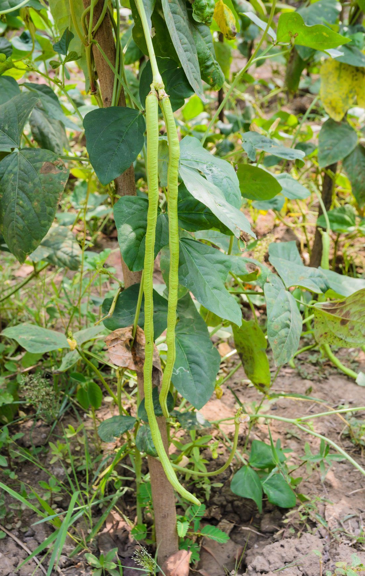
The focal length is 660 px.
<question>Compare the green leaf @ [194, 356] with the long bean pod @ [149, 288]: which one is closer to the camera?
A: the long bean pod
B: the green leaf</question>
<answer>A</answer>
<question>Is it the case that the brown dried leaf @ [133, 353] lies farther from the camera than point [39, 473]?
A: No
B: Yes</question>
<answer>A</answer>
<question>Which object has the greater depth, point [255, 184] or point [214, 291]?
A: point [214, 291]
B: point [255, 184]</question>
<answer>B</answer>
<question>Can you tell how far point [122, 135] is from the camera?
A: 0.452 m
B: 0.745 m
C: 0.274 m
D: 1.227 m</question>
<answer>B</answer>
